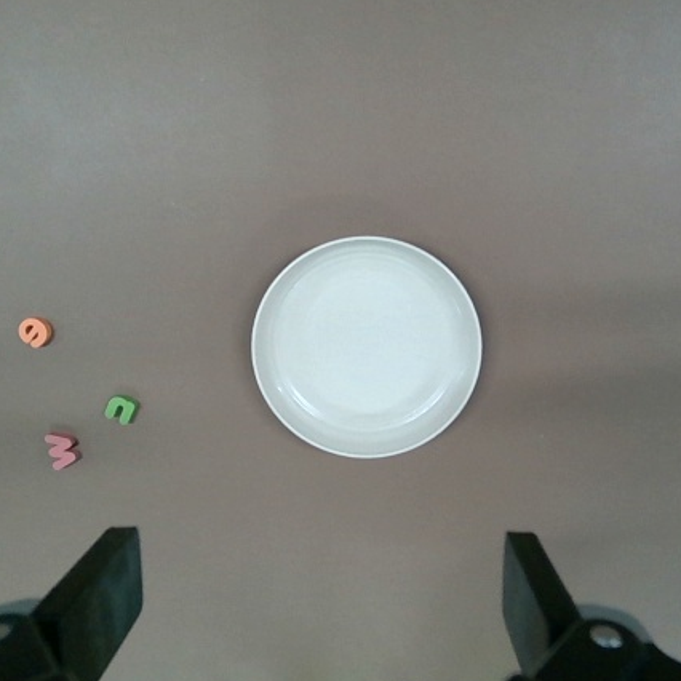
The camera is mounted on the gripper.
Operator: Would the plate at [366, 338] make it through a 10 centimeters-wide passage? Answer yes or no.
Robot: No.
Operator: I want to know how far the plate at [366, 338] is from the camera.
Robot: 55.4 centimeters.
